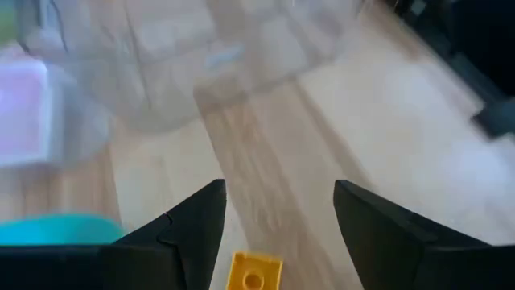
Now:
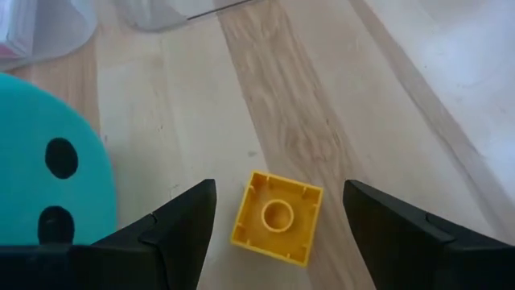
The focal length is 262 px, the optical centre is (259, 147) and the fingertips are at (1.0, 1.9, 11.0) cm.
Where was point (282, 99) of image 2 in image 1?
[254, 184]
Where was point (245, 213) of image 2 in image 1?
[232, 281]
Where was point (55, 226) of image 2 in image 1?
out of view
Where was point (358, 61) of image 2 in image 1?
[309, 150]
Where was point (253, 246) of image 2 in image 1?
out of view
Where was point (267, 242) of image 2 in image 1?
out of view
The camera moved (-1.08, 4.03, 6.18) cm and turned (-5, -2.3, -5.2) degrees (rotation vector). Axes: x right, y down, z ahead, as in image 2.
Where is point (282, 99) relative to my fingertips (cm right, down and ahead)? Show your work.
Same point in image 1: (254, 184)
Lens distortion: small
With the camera's turn undone = (254, 184) rotated by (5, 2.3, 5.2) degrees = (262, 161)
Parallax in y = 161 - 99 = 62 px
Pixels from centre = 161 - 147 = 14 px
Depth = (focal length * move down - pixels from centre * move ahead) / parallax = (262 * 4.03 - 14 * 6.18) / 62 = (1055.86 - 86.52) / 62 = 969.34 / 62 = 15.6 cm
Right of the camera = (x - centre x) * depth / focal length = (282 - 259) * 15.6 / 262 = 1.4 cm
Down from the camera = (y - centre y) * depth / focal length = (99 - 147) * 15.6 / 262 = -2.9 cm
Offset = (right, down, depth) - fingertips = (1.4, -2.9, 15.6) - (1.0, 1.9, 11.0) = (0.4, -4.8, 4.6) cm
Between the fingers? no
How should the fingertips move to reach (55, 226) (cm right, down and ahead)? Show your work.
Same point in image 1: out of view, so can't triangulate
Depth by eye ~ 9.1 cm
Right of the camera = (x - centre x) * depth / focal length = (55 - 259) * 9.1 / 262 = -7.1 cm
Down from the camera = (y - centre y) * depth / focal length = (226 - 147) * 9.1 / 262 = 2.7 cm
Offset = (right, down, depth) - fingertips = (-7.1, 2.7, 9.1) - (1.0, 1.9, 11.0) = (-8.1, 0.8, -1.9) cm
Between the fingers? no
